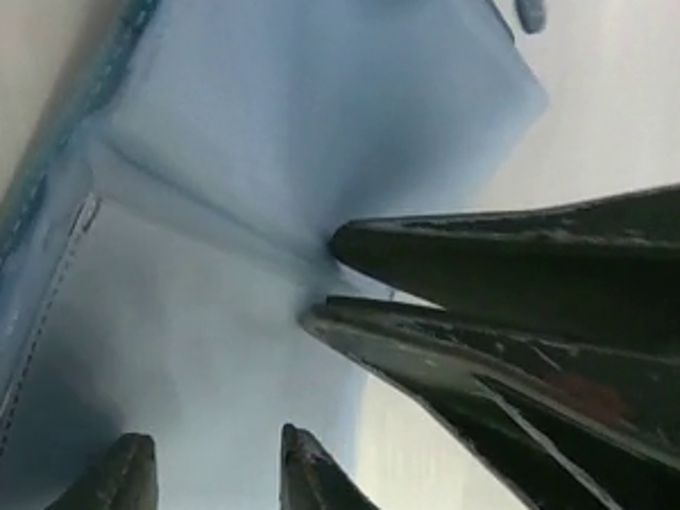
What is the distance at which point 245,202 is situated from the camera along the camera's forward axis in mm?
158

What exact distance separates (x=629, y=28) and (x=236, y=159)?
0.165 meters

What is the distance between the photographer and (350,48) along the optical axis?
0.168 metres

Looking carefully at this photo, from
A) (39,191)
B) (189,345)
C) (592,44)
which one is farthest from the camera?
(592,44)

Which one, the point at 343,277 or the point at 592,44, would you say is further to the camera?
the point at 592,44

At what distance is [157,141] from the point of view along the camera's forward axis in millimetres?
140

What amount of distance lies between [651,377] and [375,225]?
60 mm

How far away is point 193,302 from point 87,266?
0.080ft

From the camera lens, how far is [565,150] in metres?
0.265

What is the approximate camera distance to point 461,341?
0.151 m

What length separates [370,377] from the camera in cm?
21.5

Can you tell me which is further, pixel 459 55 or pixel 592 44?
pixel 592 44

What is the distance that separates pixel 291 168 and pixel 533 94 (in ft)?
0.261

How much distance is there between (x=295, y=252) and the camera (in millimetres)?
170

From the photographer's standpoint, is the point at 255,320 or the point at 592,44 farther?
the point at 592,44

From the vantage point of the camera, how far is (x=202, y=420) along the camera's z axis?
162 mm

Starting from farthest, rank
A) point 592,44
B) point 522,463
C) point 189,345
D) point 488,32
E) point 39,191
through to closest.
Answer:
1. point 592,44
2. point 488,32
3. point 522,463
4. point 189,345
5. point 39,191

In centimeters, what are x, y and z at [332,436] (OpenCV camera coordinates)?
(-0.2, 4.0, 19.4)

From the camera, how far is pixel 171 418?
0.509ft

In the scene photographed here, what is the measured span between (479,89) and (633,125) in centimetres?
11.5

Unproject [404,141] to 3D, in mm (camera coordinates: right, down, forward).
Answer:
(12, -23, 186)

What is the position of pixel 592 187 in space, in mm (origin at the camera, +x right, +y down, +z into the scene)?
(75, -20, 285)

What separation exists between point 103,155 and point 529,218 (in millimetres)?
73
